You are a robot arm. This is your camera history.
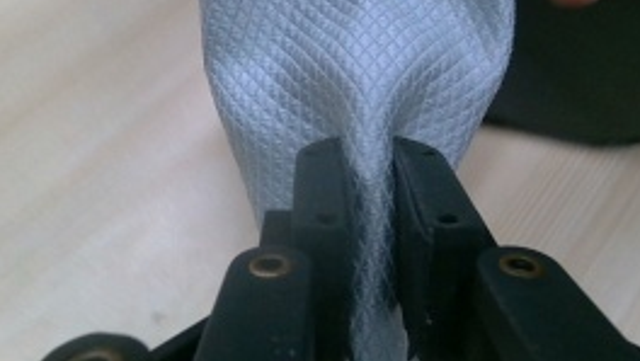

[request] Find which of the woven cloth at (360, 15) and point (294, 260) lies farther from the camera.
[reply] The woven cloth at (360, 15).
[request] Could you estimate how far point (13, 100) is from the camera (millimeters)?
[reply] 189mm.
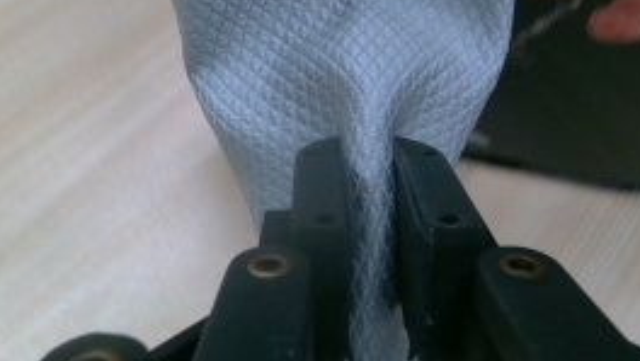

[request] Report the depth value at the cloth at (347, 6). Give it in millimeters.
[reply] 97mm.
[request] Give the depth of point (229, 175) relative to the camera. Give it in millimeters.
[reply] 174mm.
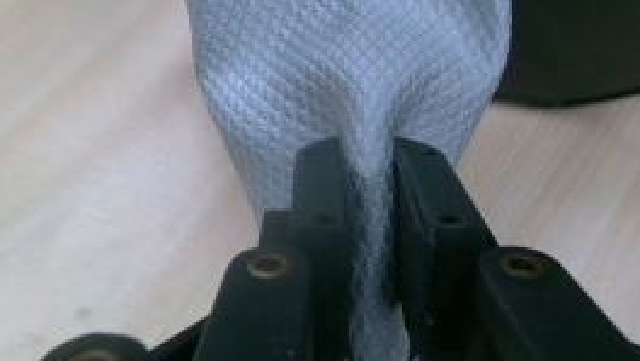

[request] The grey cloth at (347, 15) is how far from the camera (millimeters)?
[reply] 95mm.
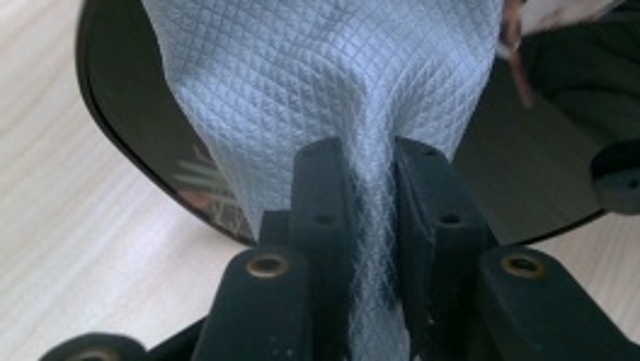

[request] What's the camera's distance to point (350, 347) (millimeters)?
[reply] 89mm.
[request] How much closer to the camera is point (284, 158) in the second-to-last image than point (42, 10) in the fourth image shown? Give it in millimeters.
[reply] 174mm.
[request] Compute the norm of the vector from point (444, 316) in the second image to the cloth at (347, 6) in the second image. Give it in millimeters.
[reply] 57mm.
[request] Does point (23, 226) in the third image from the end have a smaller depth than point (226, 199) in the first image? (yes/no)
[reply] Yes.
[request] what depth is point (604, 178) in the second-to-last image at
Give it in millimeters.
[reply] 206mm.
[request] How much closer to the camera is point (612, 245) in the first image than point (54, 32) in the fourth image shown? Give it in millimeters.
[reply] 68mm.
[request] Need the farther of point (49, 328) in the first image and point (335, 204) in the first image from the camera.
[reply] Point (49, 328) in the first image.
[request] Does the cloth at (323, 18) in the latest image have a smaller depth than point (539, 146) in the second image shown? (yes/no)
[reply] Yes.
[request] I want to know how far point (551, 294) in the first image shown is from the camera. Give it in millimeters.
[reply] 64mm.
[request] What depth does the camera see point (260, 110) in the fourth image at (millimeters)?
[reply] 98mm.
